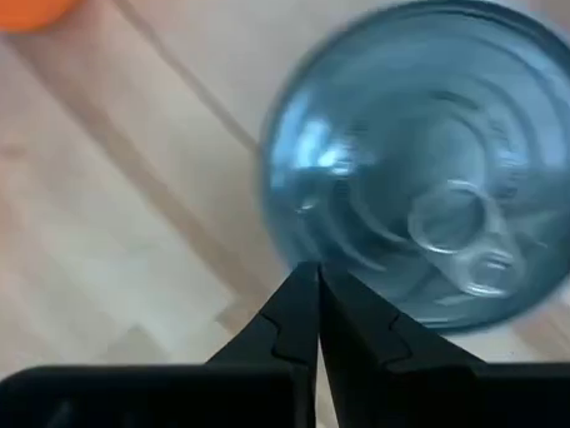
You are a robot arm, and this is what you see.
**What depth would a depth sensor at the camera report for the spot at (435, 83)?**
12.0 cm

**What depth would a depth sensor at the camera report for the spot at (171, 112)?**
14.6 cm

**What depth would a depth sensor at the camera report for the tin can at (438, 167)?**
12.5 cm

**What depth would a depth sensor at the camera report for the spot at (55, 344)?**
18.3 cm

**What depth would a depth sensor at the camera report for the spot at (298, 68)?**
13.3 cm

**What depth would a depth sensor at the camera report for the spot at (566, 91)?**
11.5 cm

